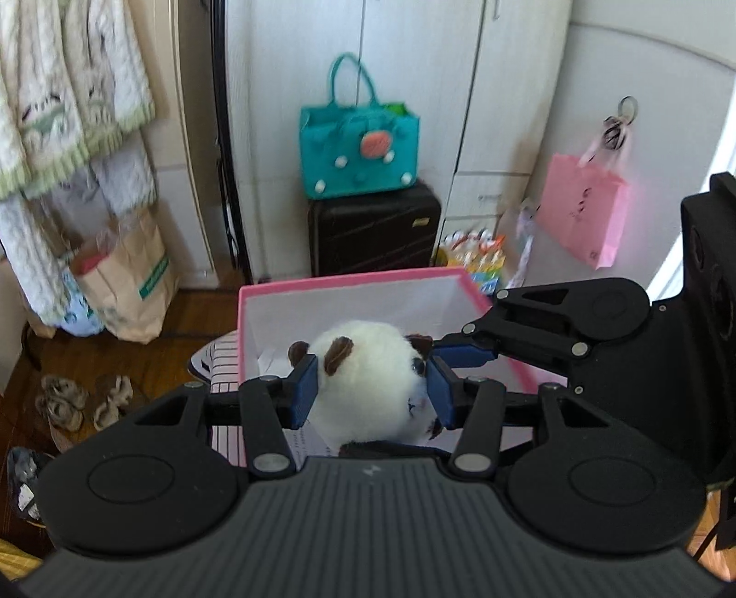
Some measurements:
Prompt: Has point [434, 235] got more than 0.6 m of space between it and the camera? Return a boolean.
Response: true

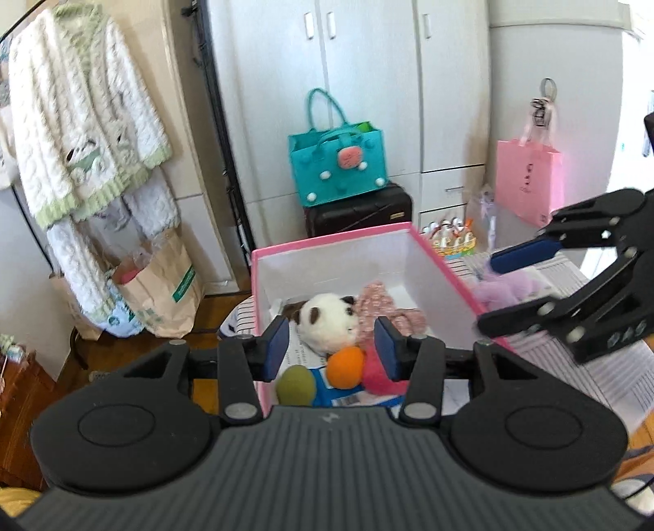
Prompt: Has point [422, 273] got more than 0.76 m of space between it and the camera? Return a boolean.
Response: false

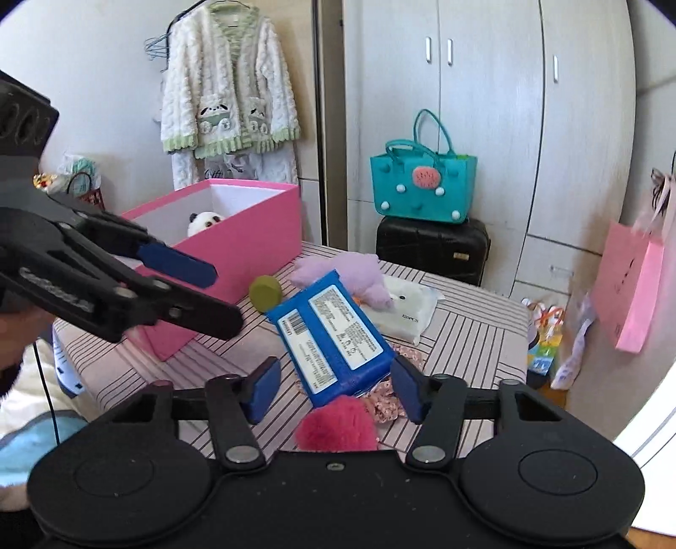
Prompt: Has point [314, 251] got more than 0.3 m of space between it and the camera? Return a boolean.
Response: true

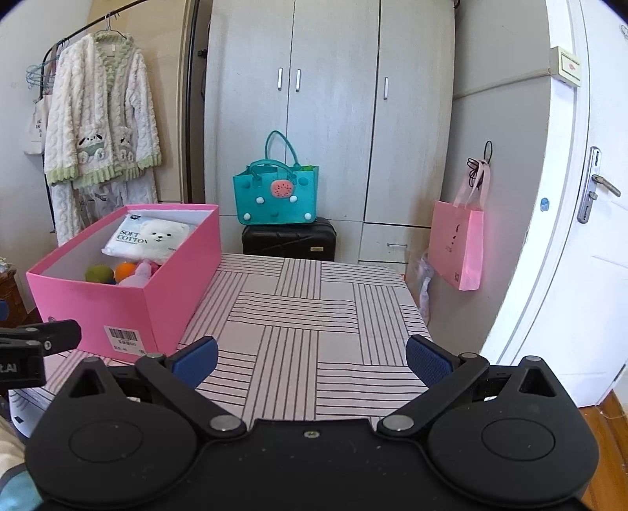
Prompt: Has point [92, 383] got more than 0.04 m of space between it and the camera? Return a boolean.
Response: true

